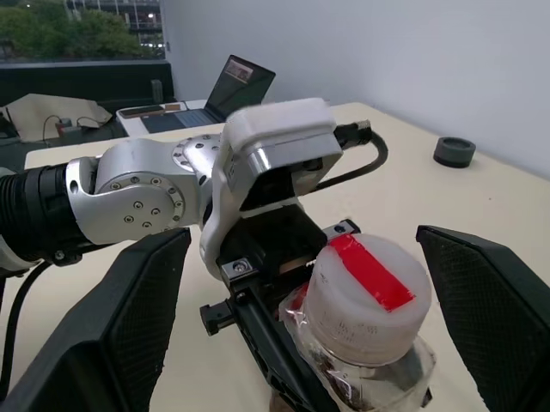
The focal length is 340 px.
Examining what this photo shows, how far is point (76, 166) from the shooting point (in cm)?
22.7

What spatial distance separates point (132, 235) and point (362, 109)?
30.97 inches

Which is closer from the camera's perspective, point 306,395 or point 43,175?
point 306,395

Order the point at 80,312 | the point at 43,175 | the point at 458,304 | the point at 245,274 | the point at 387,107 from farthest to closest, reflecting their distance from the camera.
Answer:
the point at 387,107, the point at 43,175, the point at 245,274, the point at 458,304, the point at 80,312

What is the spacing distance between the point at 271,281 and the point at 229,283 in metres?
0.02

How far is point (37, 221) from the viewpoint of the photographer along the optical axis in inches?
8.47

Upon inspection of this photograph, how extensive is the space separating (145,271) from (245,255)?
0.354ft

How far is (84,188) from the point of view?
0.724ft

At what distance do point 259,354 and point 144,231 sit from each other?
138 millimetres

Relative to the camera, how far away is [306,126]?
0.14 m

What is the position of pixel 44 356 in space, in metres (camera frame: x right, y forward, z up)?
(-0.037, 0.055, -0.025)

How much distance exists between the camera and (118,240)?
0.784 feet

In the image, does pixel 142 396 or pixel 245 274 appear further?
pixel 245 274

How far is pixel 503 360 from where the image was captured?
66mm

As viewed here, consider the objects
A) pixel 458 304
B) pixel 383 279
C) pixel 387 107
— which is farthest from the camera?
pixel 387 107

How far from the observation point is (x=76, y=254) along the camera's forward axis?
0.791ft

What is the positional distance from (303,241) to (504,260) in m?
0.11

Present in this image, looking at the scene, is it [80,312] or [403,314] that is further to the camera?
[403,314]

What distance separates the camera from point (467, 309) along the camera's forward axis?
0.08 metres

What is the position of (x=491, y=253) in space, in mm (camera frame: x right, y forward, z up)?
(49, 75, -10)

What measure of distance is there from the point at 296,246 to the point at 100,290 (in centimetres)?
11.8

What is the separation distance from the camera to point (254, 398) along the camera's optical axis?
256 millimetres

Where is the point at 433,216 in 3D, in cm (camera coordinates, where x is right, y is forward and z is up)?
(23.2, 48.2, -1.4)
